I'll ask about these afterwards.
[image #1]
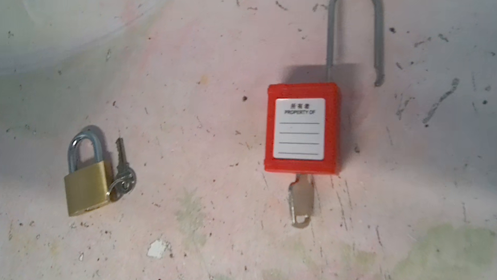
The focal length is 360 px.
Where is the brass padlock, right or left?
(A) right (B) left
B
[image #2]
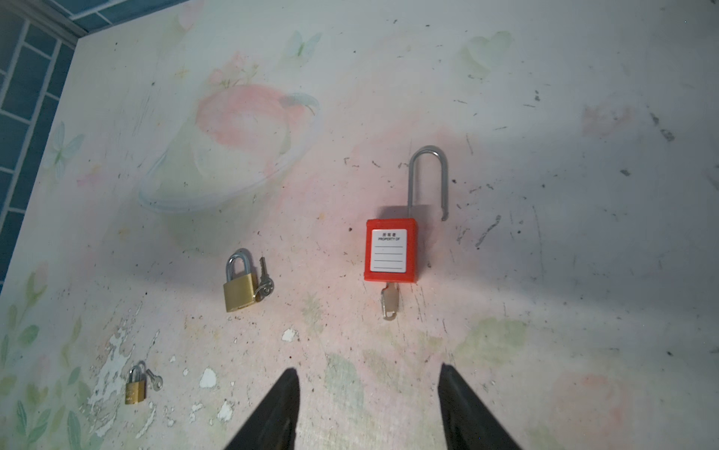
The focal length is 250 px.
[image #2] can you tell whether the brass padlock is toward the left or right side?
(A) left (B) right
A
